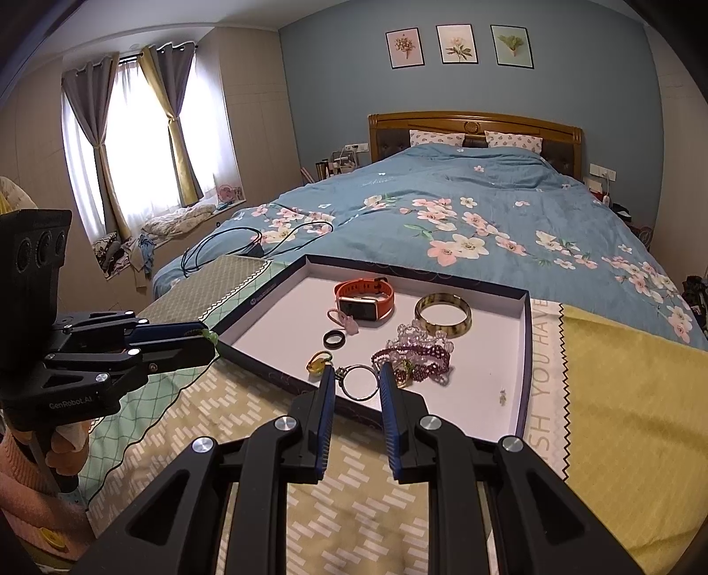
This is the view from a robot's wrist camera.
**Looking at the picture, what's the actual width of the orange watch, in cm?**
6.1 centimetres

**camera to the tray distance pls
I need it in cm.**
29.4 centimetres

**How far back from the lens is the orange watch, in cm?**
28.2 centimetres

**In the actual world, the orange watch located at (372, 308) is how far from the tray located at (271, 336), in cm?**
11.7 centimetres

